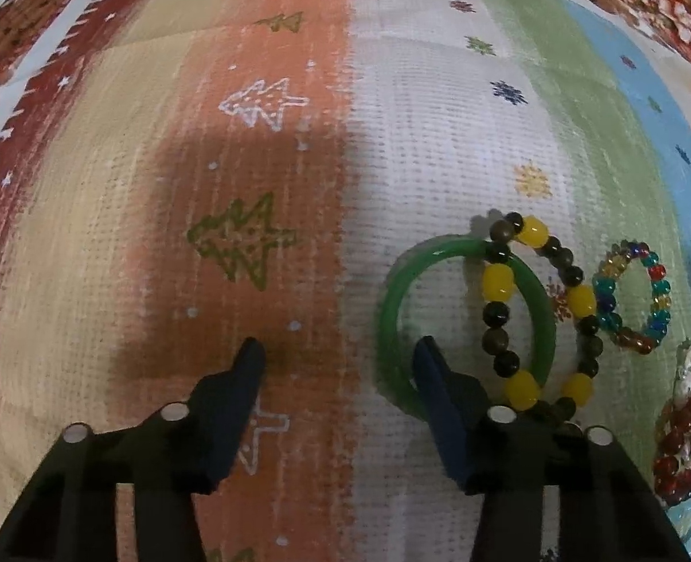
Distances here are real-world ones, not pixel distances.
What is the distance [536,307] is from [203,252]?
134mm

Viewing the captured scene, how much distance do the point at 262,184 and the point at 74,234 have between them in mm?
94

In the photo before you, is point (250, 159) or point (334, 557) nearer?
point (334, 557)

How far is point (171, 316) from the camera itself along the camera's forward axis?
0.120m

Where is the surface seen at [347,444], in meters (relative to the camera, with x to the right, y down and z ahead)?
(0.001, 0.056, 0.111)

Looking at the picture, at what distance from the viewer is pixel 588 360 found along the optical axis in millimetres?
124

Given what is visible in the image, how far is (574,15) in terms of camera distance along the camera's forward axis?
0.230 m

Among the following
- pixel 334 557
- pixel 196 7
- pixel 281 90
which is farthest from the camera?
pixel 196 7

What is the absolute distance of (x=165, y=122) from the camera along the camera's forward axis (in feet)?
0.483

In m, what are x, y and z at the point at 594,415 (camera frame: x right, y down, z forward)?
(0.109, 0.061, 0.118)

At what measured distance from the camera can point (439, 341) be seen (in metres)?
0.124

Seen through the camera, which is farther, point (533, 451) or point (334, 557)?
point (334, 557)

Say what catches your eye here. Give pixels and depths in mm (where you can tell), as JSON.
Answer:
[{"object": "green bangle", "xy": [469, 245]}, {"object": "yellow-and-dark bead bracelet", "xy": [497, 281]}, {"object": "striped mat", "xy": [273, 140], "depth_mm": 145}]

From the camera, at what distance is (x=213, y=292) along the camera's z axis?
0.124 meters

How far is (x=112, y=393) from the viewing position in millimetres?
108

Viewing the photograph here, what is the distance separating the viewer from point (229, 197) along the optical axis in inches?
5.34

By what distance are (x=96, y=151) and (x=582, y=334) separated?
0.252 metres

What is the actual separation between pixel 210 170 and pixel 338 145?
2.26 inches
